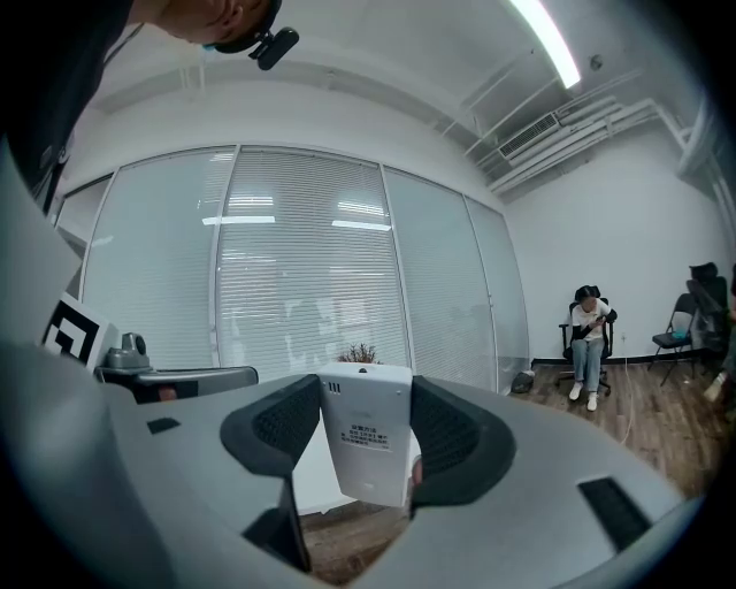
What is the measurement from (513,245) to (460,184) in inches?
47.80

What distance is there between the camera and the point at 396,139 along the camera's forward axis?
1.425m

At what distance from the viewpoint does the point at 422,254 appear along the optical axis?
49.36 inches

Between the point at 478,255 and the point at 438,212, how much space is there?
61.8 centimetres

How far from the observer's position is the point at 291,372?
2.596 feet

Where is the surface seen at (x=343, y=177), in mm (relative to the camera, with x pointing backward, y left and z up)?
(-1117, 182, 830)

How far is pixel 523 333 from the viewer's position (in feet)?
5.797

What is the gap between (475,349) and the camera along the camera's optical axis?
4.338 ft

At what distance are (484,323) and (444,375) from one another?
676 mm

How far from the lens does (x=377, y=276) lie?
107.9cm

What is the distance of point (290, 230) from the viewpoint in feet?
3.003

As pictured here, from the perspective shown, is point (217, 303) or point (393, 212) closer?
point (217, 303)

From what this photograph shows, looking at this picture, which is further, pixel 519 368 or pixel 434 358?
pixel 519 368

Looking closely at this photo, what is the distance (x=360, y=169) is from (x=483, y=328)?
1731 millimetres

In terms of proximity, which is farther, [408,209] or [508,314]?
[508,314]

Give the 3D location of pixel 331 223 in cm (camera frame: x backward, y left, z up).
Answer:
(-102.1, 22.7, 42.4)

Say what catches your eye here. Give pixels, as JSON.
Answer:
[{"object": "white remote control", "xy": [365, 442]}]

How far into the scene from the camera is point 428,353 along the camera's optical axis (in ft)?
3.673
